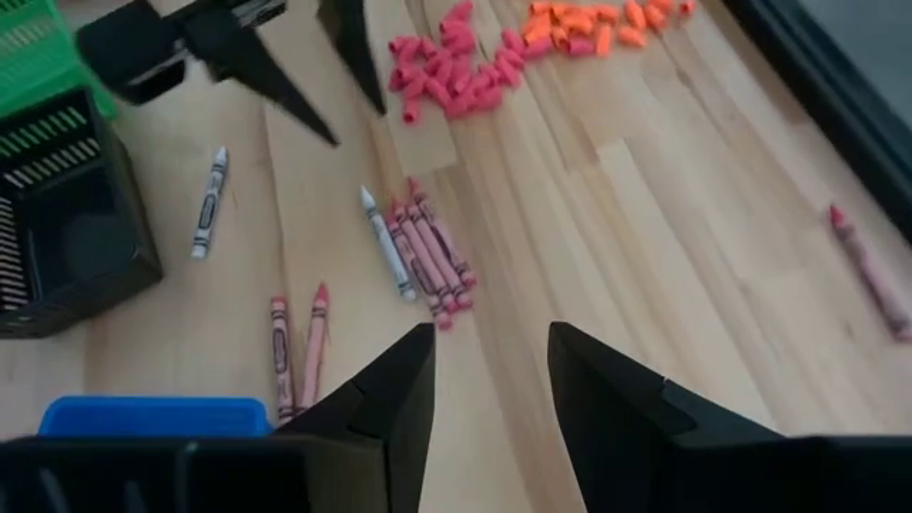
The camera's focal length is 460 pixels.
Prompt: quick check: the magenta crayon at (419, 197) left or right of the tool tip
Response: left

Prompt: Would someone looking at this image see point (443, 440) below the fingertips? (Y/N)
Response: Y

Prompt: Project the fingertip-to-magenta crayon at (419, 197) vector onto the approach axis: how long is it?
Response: about 22.4 cm

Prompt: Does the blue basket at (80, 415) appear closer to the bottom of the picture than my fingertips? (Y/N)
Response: Y

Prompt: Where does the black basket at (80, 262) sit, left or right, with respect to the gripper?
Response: left

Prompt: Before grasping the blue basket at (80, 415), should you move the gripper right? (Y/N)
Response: N

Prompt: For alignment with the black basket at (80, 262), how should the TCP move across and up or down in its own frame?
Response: left by 27.4 cm; down by 6.0 cm

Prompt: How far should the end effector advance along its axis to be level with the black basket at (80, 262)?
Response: about 20.7 cm

